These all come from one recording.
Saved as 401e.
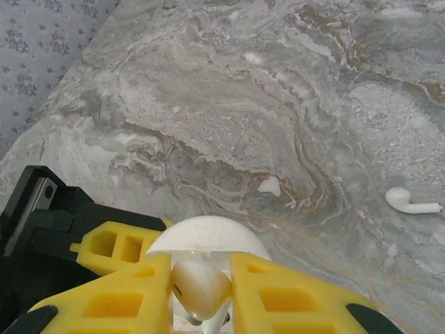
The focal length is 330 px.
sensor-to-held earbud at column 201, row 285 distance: 8.7 centimetres
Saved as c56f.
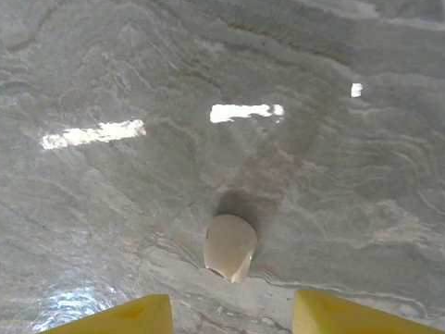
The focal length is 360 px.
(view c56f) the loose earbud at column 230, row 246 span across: 1.5 centimetres
